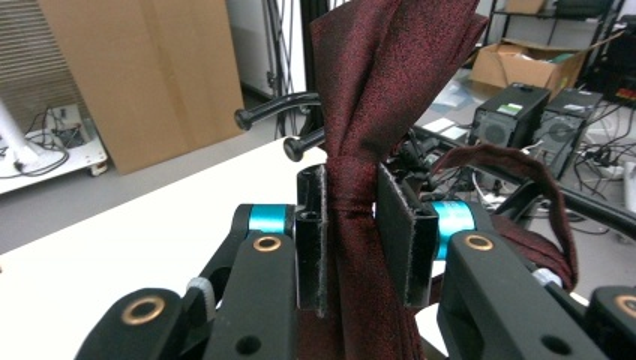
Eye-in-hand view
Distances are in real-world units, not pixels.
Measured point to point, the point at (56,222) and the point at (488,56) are 2.64 m apart.
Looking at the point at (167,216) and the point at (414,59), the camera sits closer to the point at (414,59).
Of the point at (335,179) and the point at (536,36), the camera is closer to the point at (335,179).
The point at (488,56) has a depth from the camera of 2.19 m.
